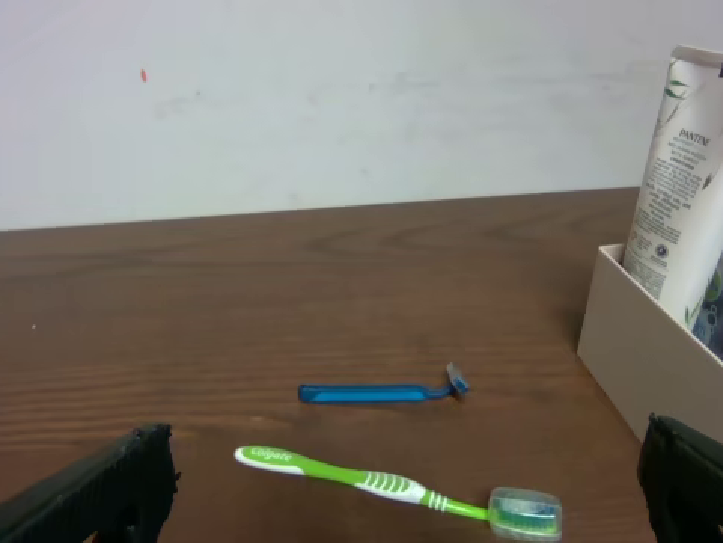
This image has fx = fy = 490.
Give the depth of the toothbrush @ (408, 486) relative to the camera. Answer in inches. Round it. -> About 11in.
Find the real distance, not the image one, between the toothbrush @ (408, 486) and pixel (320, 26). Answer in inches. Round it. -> About 18in.
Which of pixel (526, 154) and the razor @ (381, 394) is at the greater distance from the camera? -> Pixel (526, 154).
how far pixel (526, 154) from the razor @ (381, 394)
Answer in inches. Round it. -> About 15in.
